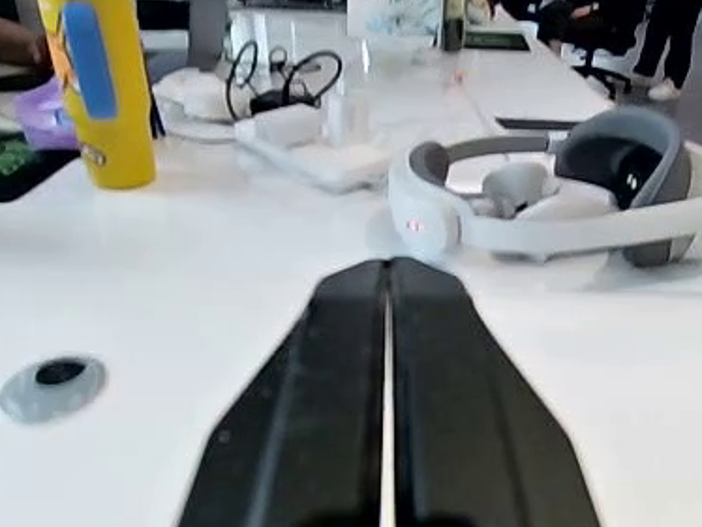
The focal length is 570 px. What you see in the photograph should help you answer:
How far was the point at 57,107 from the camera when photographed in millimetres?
685

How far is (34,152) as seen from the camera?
0.711 meters

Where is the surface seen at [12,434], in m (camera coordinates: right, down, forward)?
(-0.183, 0.092, 0.318)

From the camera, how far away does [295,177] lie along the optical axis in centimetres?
65.3

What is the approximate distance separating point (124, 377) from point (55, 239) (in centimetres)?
22.8

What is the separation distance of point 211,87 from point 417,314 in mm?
819

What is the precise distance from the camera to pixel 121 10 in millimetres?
547

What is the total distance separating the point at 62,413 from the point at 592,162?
19.66 inches

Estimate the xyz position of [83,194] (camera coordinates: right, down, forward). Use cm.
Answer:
(-28.0, -7.3, 61.0)

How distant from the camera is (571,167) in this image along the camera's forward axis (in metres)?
0.562

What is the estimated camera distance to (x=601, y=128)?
1.758 ft

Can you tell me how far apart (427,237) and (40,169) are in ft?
1.548

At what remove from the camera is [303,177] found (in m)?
0.642

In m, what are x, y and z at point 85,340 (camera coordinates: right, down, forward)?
(-0.177, 0.051, 0.389)

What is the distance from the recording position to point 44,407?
0.331m

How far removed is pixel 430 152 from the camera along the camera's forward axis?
526mm
